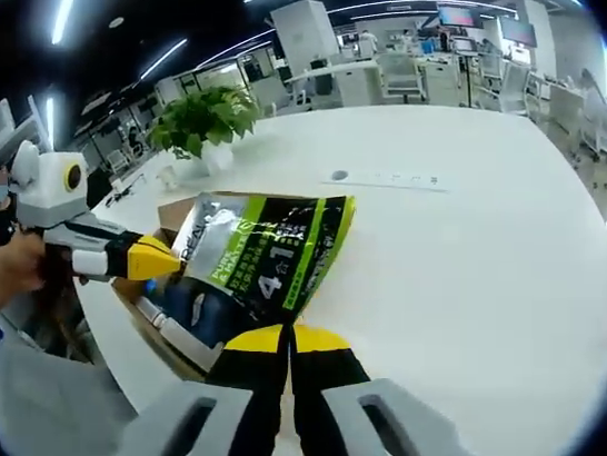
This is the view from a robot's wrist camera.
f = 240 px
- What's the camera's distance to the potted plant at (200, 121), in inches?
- 23.6 in
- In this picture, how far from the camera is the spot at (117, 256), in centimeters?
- 14.1 cm
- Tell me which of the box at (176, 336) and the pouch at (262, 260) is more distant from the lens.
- the box
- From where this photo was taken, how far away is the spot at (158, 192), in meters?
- 0.814 m
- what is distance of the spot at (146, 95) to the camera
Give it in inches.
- 184.0 in
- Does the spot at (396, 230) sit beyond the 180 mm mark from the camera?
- yes
